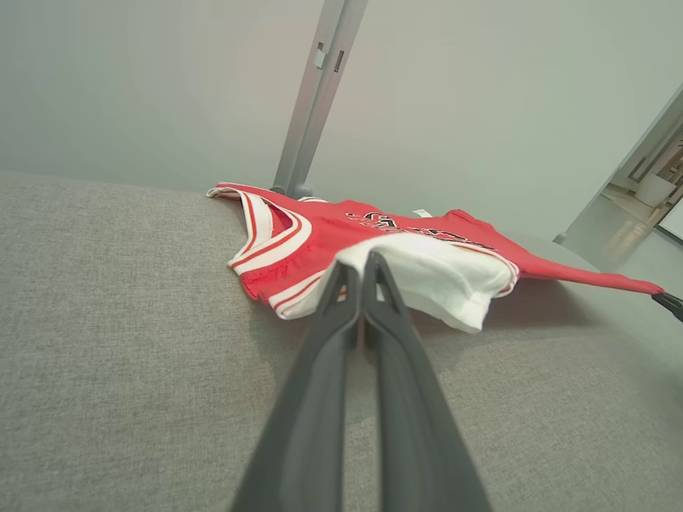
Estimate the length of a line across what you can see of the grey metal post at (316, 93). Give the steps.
True size ≈ 6.5 cm
Edge pixels: (299, 88), (333, 99)
Size in pixels = √((333 - 299)² + (99 - 88)²) = 36 px
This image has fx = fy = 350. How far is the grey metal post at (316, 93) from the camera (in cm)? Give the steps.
Depth = focal length × true size / size in pixels = 350 × 6.5 / 36 = 63.2 cm
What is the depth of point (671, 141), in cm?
351.0
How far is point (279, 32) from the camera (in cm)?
52.0
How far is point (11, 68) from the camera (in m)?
0.424
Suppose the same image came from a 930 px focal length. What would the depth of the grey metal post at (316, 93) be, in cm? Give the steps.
Depth = focal length × true size / size in pixels = 930 × 6.5 / 36 = 167.9 cm
